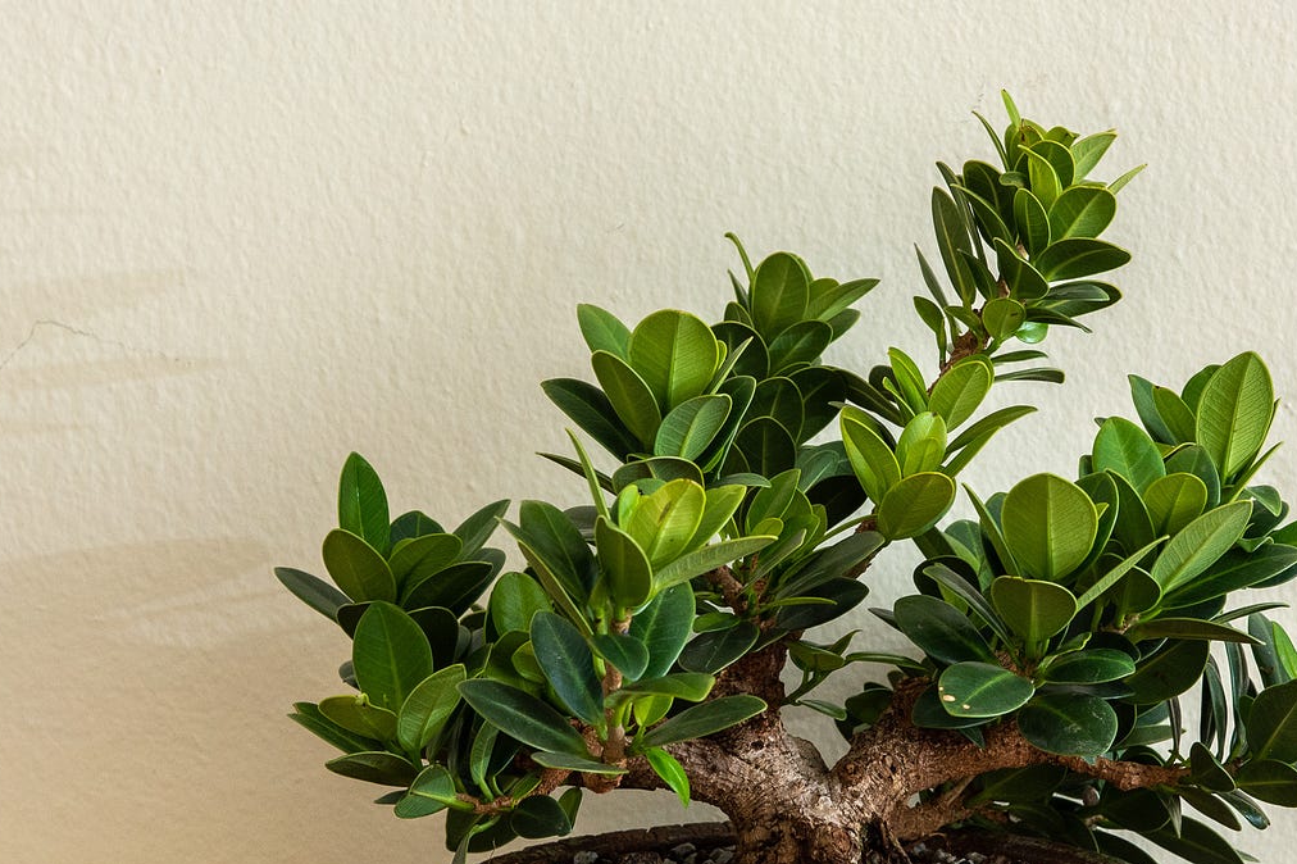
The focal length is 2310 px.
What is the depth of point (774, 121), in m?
0.946
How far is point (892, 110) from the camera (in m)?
0.945
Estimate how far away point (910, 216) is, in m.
0.951
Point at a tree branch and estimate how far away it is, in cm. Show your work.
Position in the image: (951, 762)
Opposite edges: (828, 777), (1187, 769)
Apparent size = √((1187 − 828)² + (777 − 769)²) = 359 px
Physical size ≈ 12.7 cm
Depth = focal length × physical size / apparent size = 2310 × 12.7 / 359 = 81.7 cm
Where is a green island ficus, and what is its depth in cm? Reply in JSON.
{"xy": [786, 544], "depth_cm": 76.0}
